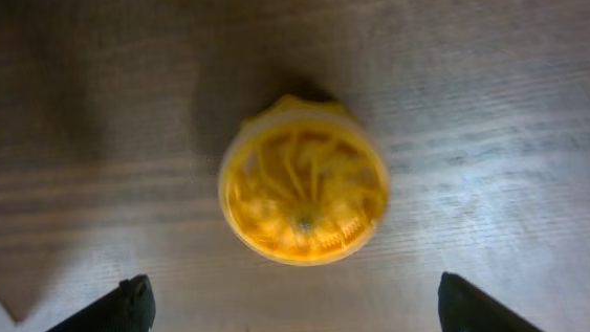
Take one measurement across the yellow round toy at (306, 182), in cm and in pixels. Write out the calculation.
Actual size ≈ 4.9 cm
Edge pixels: (235, 232), (368, 139)
Apparent size = √((368 - 235)² + (232 - 139)²) = 162 px
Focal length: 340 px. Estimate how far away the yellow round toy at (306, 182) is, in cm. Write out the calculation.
Depth = focal length × actual size / apparent size = 340 × 4.9 / 162 = 10.3 cm
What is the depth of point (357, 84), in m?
0.110
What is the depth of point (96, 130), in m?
0.121
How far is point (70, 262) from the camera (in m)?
0.150
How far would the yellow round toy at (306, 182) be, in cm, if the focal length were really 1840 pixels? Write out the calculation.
Depth = focal length × actual size / apparent size = 1840 × 4.9 / 162 = 55.7 cm
